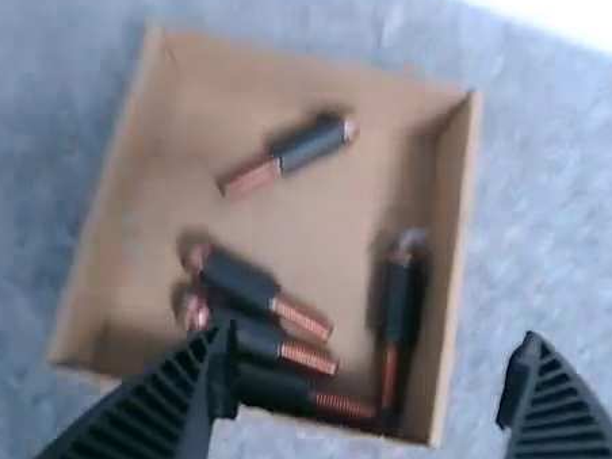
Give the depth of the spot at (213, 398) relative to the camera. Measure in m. Around 0.110 m.
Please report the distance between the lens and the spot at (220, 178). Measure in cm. That's 29.5 cm.
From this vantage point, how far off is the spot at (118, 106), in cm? Depth: 30.3 cm.
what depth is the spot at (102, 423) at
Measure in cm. It's 9.1 cm away.
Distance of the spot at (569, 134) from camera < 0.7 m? yes
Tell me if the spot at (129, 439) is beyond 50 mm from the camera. yes
